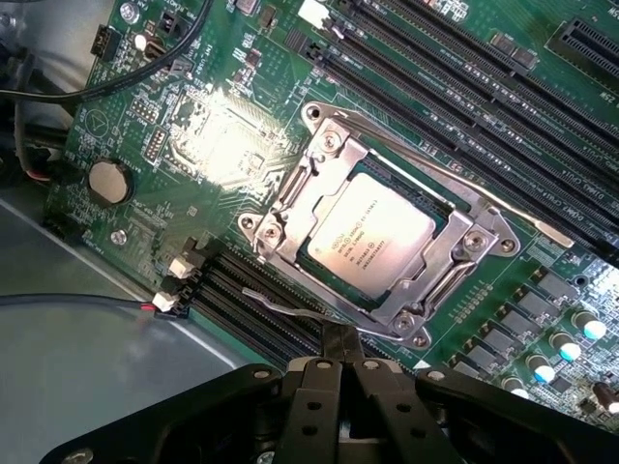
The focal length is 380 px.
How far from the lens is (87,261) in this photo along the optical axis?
191mm

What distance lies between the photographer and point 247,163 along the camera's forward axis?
0.544 ft

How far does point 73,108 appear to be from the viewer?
0.613ft

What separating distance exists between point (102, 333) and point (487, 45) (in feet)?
0.648

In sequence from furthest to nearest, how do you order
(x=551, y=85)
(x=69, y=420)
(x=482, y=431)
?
(x=69, y=420), (x=551, y=85), (x=482, y=431)

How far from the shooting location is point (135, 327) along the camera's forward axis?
181 mm

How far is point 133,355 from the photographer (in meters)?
0.179

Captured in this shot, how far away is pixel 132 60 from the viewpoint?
0.536 feet

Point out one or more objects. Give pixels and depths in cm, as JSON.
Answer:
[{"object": "cpu", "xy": [372, 238], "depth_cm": 15.5}, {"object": "thin metal lever", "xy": [285, 310], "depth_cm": 17.8}, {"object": "green motherboard", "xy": [145, 184], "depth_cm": 18.0}]

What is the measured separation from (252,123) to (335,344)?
0.313ft

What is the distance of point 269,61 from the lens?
152mm

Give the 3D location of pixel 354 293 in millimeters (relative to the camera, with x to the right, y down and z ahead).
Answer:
(20, 25, 169)

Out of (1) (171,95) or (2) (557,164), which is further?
(1) (171,95)

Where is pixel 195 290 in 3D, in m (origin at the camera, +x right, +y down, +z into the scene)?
(-0.053, 0.026, 0.180)

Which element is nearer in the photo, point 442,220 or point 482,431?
point 482,431

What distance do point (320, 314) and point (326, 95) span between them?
0.315 feet

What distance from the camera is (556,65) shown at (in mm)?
131

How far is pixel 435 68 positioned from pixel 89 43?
0.524 ft
